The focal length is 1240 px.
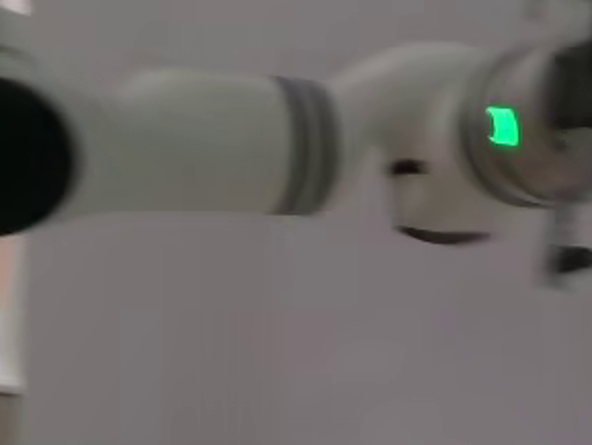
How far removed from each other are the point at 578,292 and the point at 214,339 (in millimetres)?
230

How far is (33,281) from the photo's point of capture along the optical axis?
31.27 inches

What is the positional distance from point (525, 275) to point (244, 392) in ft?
0.629

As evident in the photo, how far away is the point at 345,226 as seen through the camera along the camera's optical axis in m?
0.767

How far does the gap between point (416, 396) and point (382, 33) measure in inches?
9.10

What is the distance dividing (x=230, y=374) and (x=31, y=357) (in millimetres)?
123

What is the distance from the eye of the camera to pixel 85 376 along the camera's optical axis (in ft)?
2.646

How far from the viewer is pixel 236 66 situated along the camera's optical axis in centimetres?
75.1

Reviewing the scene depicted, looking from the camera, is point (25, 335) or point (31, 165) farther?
point (25, 335)

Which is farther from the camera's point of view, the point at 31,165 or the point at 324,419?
the point at 324,419

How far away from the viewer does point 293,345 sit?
0.789m

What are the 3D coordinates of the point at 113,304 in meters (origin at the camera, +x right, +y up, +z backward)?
(-0.112, -0.050, -0.793)

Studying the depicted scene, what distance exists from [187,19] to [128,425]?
26.0 centimetres

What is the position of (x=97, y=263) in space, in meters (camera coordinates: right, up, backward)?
(-0.121, -0.025, -0.787)

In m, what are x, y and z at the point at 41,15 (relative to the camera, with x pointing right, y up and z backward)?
(-0.149, 0.123, -0.754)

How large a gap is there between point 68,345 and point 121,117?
0.362 metres

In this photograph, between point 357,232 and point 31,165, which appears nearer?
point 31,165

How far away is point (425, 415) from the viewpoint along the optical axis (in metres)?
0.793

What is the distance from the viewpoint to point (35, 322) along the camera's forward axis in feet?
2.627

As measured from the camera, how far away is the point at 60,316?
0.798 metres

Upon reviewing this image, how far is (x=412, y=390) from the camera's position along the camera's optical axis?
0.790 meters
